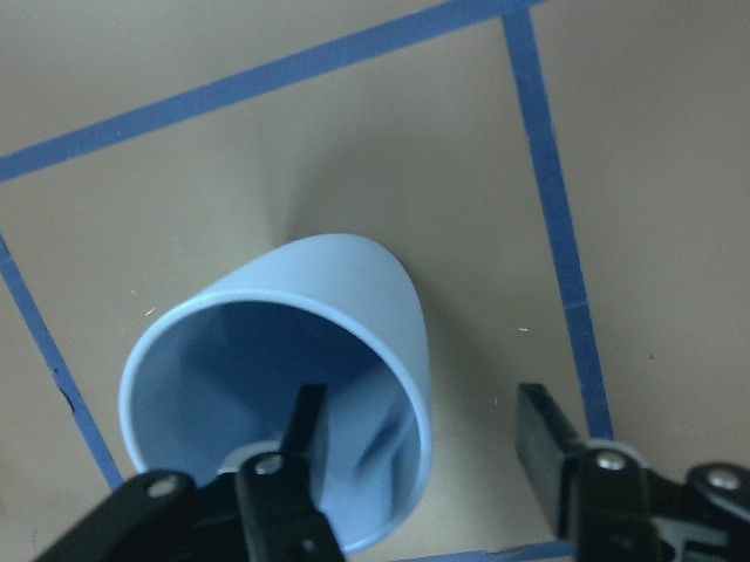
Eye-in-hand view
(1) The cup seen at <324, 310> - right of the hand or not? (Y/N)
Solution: N.
